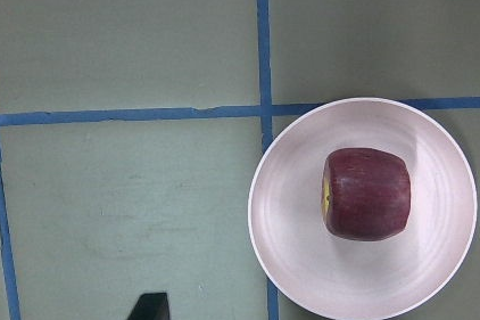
- If the robot kept only the right half of the image, would the plate at pixel [345, 280] still be visible?
= yes
- If the two vertical halves of the frame changed places, would the apple be found to the left of the centre line?
= yes
